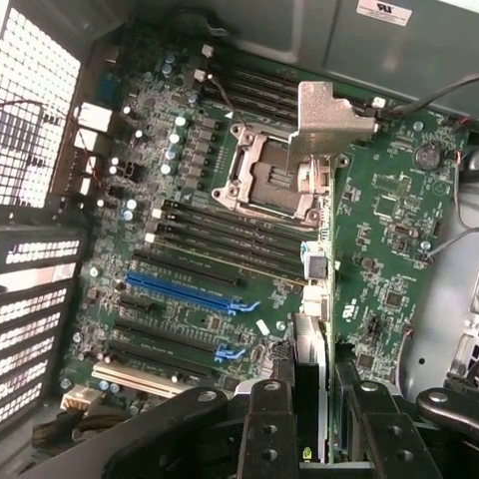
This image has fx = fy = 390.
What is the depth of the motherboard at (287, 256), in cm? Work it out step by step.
True span ≈ 29.4 cm
Edge pixels: (85, 207), (423, 290)
Span in the image = √((423 − 85)² + (290 − 207)²) = 348 px
Distance from the camera = focal length × true span / span in the image = 390 × 29.4 / 348 = 32.9 cm
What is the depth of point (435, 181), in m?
0.334
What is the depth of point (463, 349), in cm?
35.5
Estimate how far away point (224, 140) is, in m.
0.328
